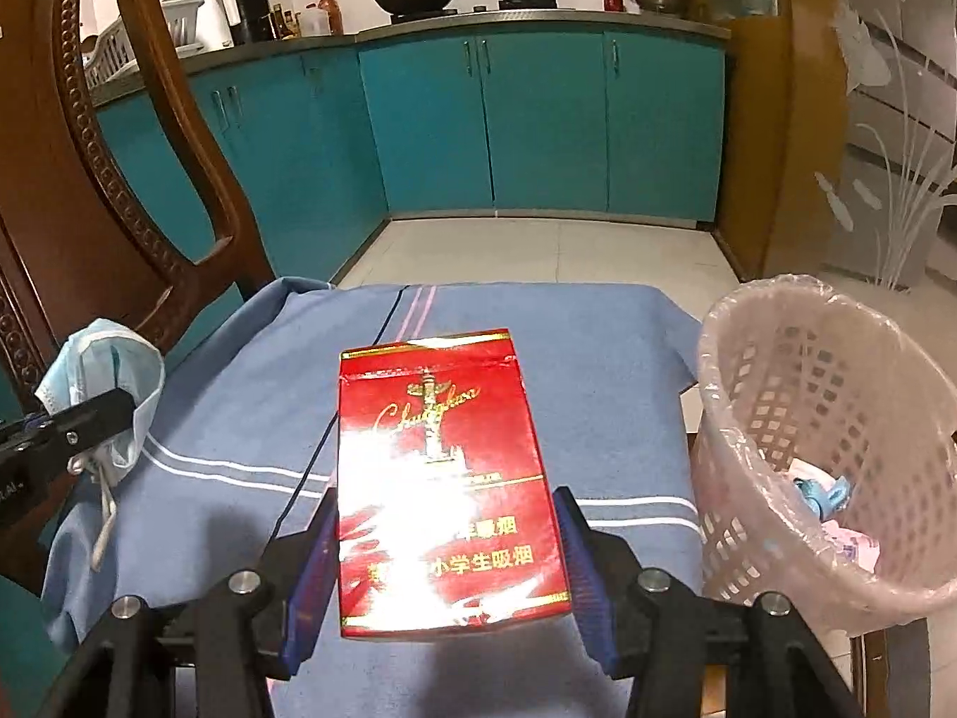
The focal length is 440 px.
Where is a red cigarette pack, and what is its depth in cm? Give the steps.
Pixel: (443, 481)
Endpoints: (337, 499), (545, 473)
Size in the image = √((545 − 337)² + (499 − 473)²) = 210 px
Physical size ≈ 5.3 cm
Distance from the camera = focal length × physical size ÷ size in the image = 440 × 5.3 ÷ 210 = 11.1 cm
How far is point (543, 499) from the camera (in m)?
0.10
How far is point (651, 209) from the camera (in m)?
1.37
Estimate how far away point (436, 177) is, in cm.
148.6
